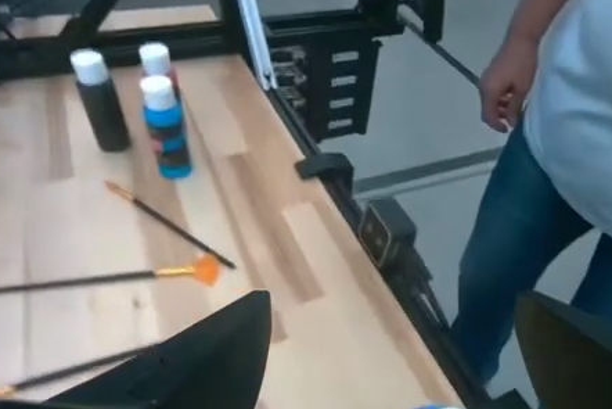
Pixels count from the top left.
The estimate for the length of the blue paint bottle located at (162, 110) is 10.3 cm.
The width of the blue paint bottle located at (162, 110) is 3.1 cm.
